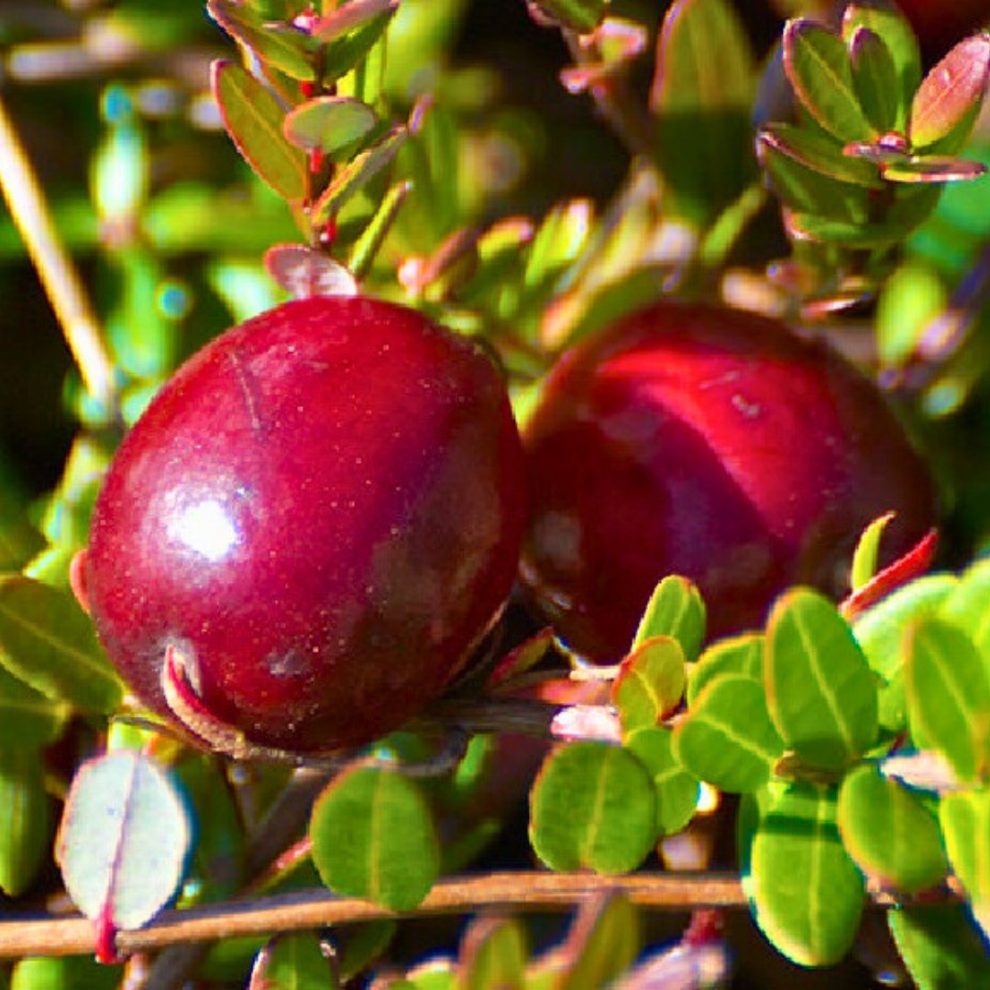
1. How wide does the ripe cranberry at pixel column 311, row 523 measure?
approx. 1.4 centimetres
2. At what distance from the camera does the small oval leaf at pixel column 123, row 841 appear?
approx. 9.3 centimetres
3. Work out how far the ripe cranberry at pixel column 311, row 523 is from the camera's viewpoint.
approx. 8.9 centimetres
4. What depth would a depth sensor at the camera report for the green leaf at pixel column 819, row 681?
approx. 8.7 centimetres
